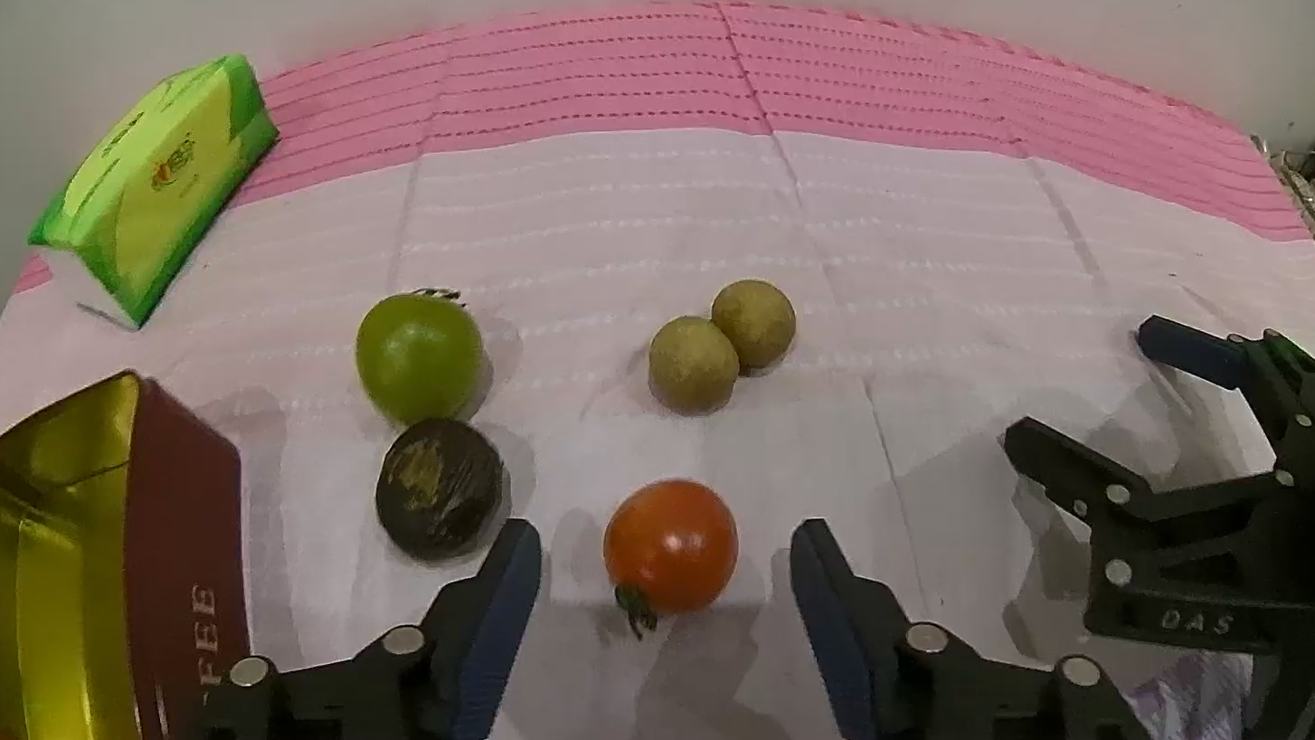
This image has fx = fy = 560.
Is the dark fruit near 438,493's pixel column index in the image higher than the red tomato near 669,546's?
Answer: No.
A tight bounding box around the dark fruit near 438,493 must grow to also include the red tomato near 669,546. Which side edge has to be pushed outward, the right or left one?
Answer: Right.
